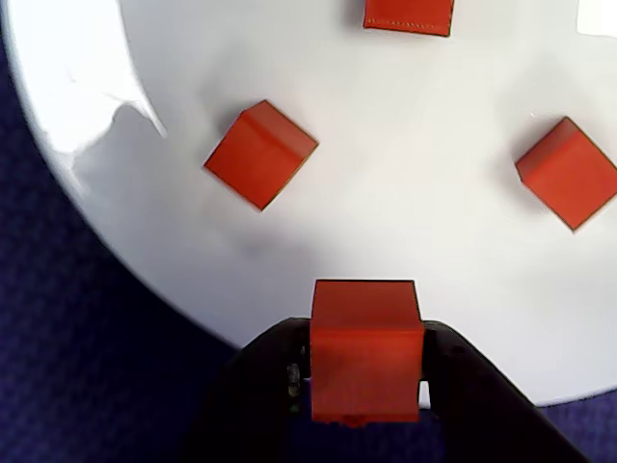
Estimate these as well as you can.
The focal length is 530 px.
* **measured depth of the spot at (x=461, y=161):** 15.7 cm.
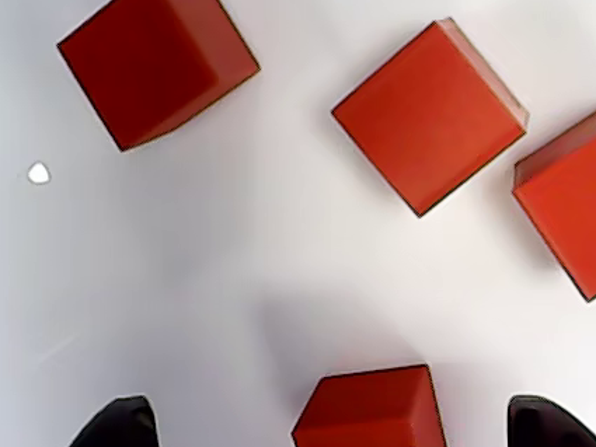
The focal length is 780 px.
* **measured depth of the spot at (x=484, y=136):** 10.8 cm.
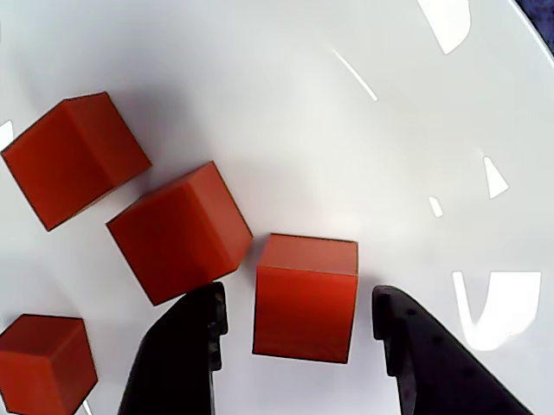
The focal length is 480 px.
* **measured depth of the spot at (x=260, y=17):** 10.1 cm.
